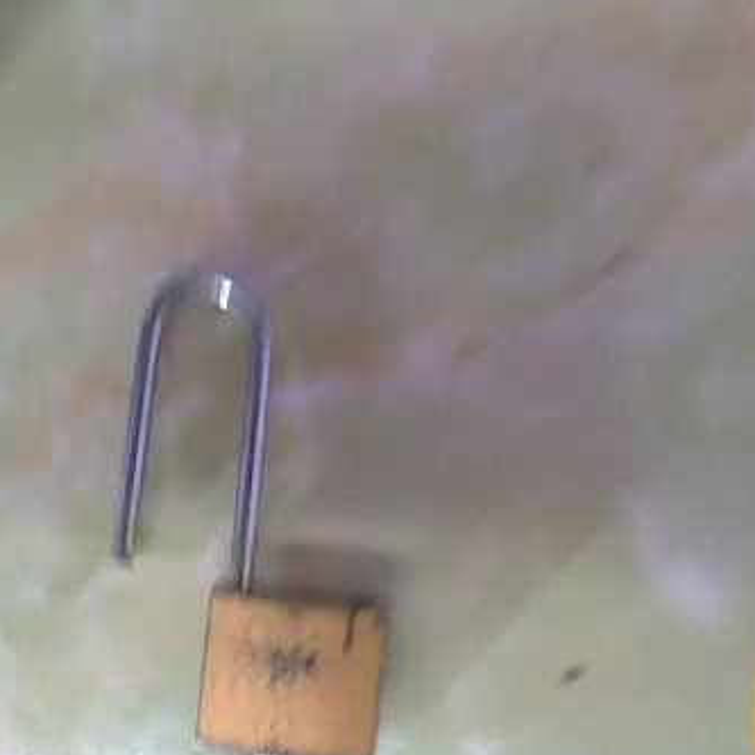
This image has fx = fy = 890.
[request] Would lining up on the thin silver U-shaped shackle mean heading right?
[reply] no
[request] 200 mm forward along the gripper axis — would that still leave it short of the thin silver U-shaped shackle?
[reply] no
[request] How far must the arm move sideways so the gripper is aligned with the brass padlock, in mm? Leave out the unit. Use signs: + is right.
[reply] -5
